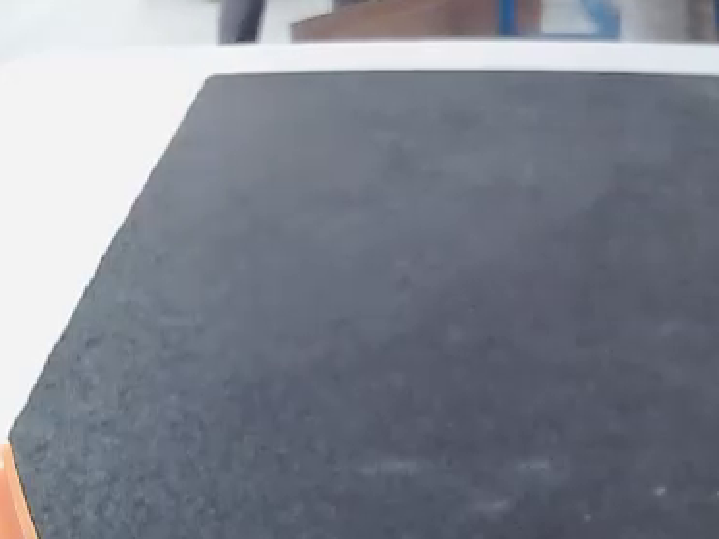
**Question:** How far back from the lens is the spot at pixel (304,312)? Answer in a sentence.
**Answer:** The spot at pixel (304,312) is at a depth of 56.5 centimetres.

